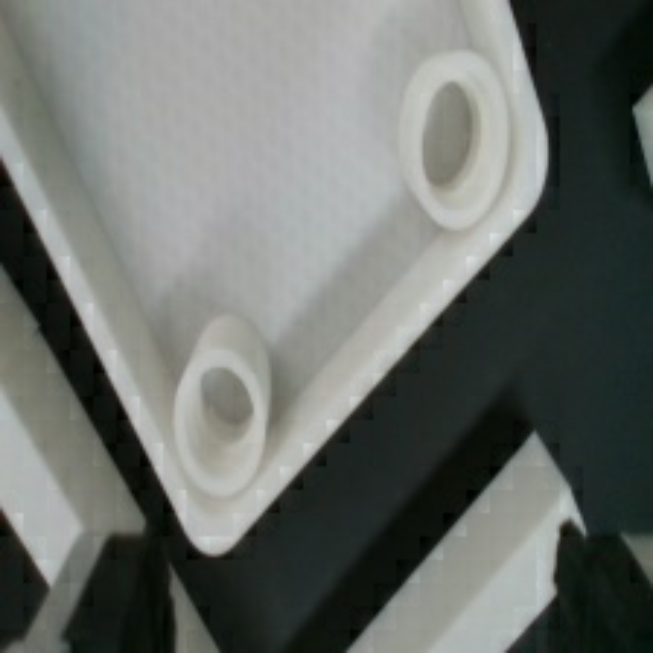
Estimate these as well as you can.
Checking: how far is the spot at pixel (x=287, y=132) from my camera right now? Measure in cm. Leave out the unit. 17.7
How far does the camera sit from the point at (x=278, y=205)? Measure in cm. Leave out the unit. 18.2
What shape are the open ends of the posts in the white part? They are round rings with a hole in the middle.
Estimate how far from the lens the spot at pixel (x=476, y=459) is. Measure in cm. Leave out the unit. 20.5
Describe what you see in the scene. A white, shallow tray-like part with a raised rim lies on a dark surface, with two hollow posts standing in its corners. Other white pieces lie around it, and dark gripper parts show at the bottom edge of the view.
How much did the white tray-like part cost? I can't tell its cost from a photo.
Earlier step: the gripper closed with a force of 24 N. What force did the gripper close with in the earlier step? The gripper closed with a force of 24 N.
